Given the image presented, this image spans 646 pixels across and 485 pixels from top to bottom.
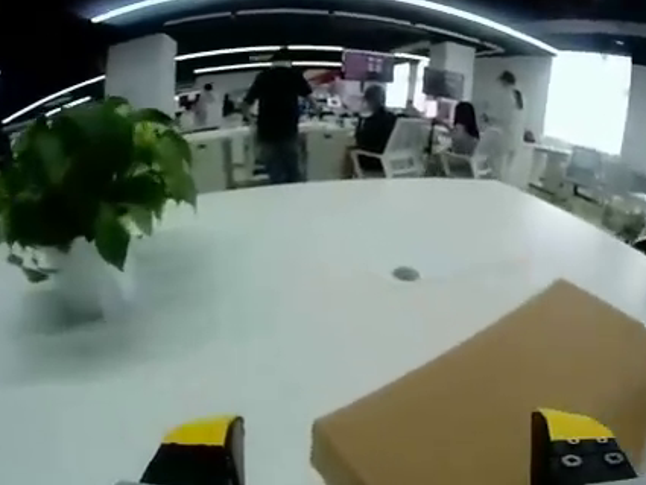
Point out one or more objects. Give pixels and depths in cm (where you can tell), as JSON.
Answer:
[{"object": "shoe box", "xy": [499, 431], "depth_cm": 13.4}, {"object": "white desk", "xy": [347, 263], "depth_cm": 50.9}, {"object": "potted plant", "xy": [81, 195]}]

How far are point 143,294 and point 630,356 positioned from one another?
23.84 inches

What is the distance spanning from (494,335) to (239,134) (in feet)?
10.385

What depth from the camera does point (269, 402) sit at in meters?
0.273

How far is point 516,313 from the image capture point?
228mm

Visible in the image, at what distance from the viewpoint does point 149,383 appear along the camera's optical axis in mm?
289

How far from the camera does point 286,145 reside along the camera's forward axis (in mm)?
2708

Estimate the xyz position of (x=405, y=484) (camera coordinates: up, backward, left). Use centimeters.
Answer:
(-11.3, -11.6, -3.3)

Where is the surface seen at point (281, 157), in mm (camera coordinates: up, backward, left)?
(744, -2747, 377)

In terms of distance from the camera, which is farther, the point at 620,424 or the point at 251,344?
the point at 251,344

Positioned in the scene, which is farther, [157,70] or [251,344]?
[157,70]

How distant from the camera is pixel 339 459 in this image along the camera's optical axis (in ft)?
0.437

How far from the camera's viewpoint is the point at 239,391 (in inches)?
11.21

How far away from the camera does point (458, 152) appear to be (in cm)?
286.0

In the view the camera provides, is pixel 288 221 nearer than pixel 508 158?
Yes

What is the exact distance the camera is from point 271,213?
2.416 ft

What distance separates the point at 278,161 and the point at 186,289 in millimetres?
2427

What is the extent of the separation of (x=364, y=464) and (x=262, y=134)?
9.014 ft
